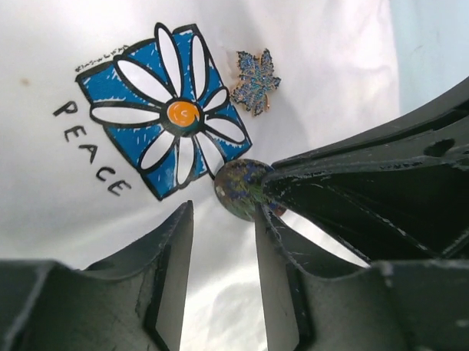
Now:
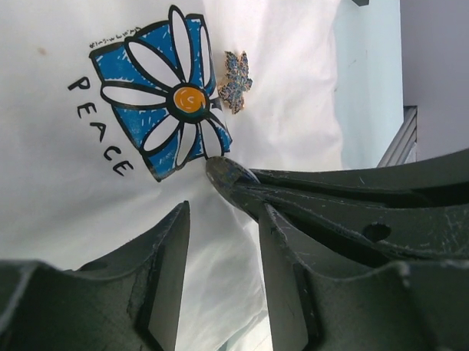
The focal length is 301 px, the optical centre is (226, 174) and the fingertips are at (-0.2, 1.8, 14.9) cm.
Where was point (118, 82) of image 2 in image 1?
[109, 102]
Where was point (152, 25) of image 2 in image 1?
[140, 43]
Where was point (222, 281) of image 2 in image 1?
[231, 306]
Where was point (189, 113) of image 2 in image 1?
[184, 127]
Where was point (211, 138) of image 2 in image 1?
[211, 151]
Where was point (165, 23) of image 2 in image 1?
[152, 41]
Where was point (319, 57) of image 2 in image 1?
[365, 45]
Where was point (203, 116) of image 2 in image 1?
[197, 129]
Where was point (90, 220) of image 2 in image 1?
[85, 241]
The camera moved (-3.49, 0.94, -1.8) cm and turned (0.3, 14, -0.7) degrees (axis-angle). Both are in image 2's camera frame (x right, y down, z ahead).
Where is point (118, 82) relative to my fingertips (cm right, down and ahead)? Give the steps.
Match in image 1: (109, 102)
Lens distortion: small
With the camera's turn undone = (109, 102) rotated by (-0.3, -14, 0.7) degrees = (15, 92)
Disparity in x = 15 - 118 = -103 px
Pixels from centre = 15 - 226 = -211 px
Depth = (focal length · move right - pixels from centre · move ahead) / disparity = (301 · (-3.49) - (-211) · (-1.8)) / (-103) = (-1050.49 - 379.8) / (-103) = -1430.29 / (-103) = 13.9 cm
Right of the camera = (x - centre x) · depth / focal length = (118 - 226) · 13.9 / 301 = -5.0 cm
Down from the camera = (y - centre y) · depth / focal length = (82 - 174) · 13.9 / 301 = -4.2 cm
From the fingertips = (right, down, depth) - fingertips = (-5.0, -4.2, 13.9) - (-0.2, 1.8, 14.9) = (-4.8, -6.0, -1.0) cm
Would the fingertips close on that exact spot? no
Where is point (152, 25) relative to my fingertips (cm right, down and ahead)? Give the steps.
Match in image 1: (140, 43)
Lens distortion: small
With the camera's turn undone = (140, 43) rotated by (-0.3, -14, 0.7) degrees = (55, 29)
Disparity in x = 55 - 152 = -97 px
Pixels from centre = 55 - 226 = -171 px
Depth = (focal length · move right - pixels from centre · move ahead) / disparity = (301 · (-3.49) - (-171) · (-1.8)) / (-97) = (-1050.49 - 307.8) / (-97) = -1358.29 / (-97) = 14.0 cm
Right of the camera = (x - centre x) · depth / focal length = (152 - 226) · 14.0 / 301 = -3.4 cm
Down from the camera = (y - centre y) · depth / focal length = (25 - 174) · 14.0 / 301 = -6.9 cm
From the fingertips = (right, down, depth) - fingertips = (-3.4, -6.9, 14.0) - (-0.2, 1.8, 14.9) = (-3.2, -8.7, -0.9) cm
Would the fingertips close on that exact spot? no
